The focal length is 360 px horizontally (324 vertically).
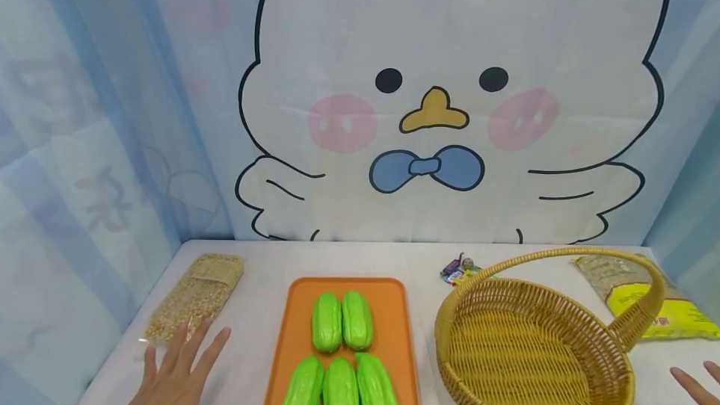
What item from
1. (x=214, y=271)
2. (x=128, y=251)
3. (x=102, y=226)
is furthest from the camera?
(x=214, y=271)

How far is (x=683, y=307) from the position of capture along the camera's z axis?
1.948 ft

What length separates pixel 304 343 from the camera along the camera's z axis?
58.7cm

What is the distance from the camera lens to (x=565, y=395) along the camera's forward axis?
1.698ft

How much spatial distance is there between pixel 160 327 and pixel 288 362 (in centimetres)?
22.3

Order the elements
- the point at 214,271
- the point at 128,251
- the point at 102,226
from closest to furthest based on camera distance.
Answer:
1. the point at 102,226
2. the point at 128,251
3. the point at 214,271

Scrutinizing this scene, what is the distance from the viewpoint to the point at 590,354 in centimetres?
55.1

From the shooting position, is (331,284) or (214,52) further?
(331,284)

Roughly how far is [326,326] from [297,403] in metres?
0.126

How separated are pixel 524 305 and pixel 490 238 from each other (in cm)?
20.3

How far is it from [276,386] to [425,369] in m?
0.225

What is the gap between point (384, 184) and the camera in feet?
2.304

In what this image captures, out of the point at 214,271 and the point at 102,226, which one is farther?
the point at 214,271

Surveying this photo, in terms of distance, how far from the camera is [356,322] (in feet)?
1.878

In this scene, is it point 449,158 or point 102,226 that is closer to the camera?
point 102,226

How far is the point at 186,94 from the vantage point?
57.9 centimetres

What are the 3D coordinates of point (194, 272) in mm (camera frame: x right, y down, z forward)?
(-317, 148, 685)

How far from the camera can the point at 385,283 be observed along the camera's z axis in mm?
682

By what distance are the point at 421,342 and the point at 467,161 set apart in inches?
14.25

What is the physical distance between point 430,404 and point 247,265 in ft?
1.440

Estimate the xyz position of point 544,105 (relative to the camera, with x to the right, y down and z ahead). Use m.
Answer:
(0.299, -0.173, 0.599)

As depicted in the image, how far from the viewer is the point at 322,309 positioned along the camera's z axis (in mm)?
594

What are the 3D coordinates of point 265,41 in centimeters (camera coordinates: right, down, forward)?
(-14.6, -27.4, 56.0)
